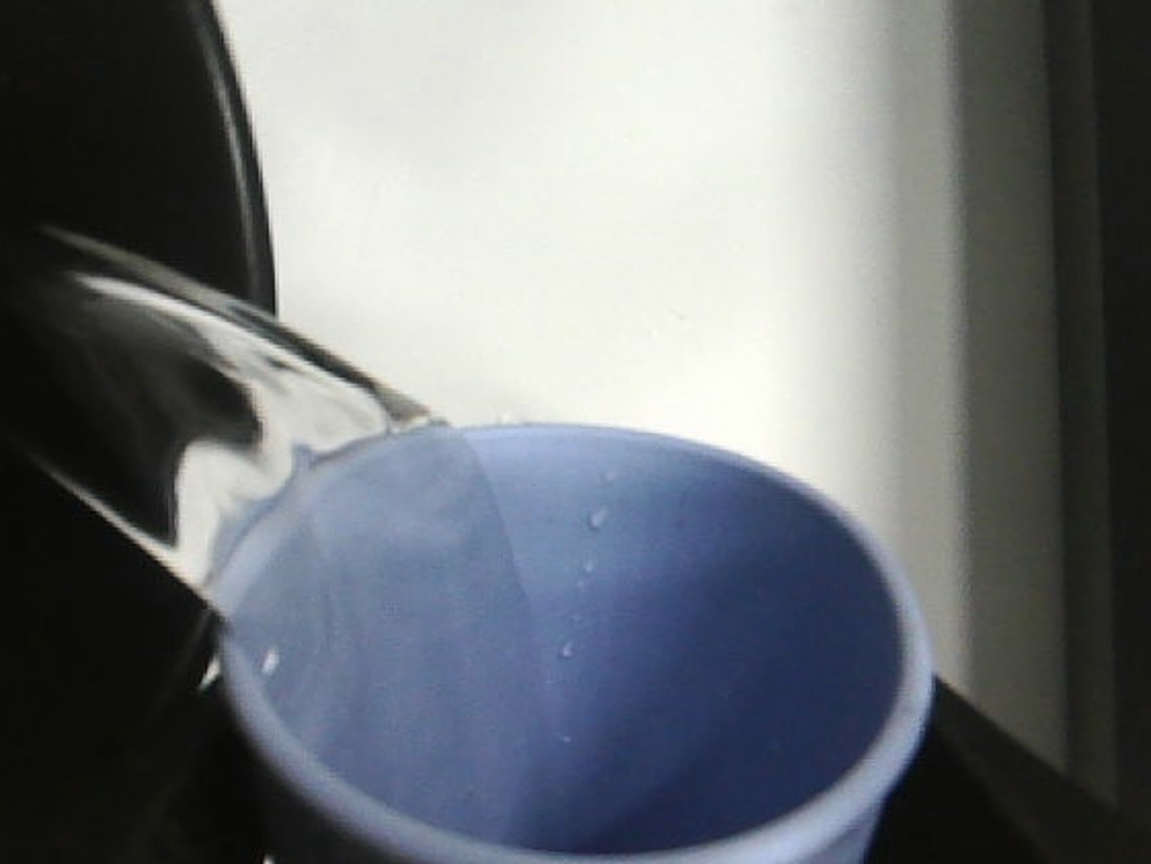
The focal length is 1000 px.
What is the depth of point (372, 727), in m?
0.130
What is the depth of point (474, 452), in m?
0.145
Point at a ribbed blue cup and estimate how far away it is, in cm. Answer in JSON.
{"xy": [630, 795], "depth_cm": 15.2}
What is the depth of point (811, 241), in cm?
33.1
